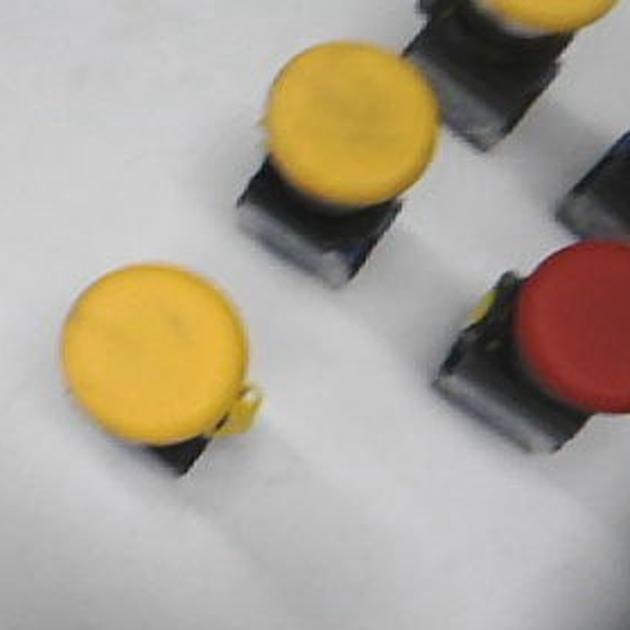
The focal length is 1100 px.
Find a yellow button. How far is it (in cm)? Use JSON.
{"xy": [348, 105], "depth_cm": 23.8}
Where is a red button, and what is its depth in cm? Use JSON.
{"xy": [599, 319], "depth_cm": 23.3}
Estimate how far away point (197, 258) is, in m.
0.304
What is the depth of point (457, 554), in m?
0.295
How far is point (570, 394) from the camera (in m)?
0.232
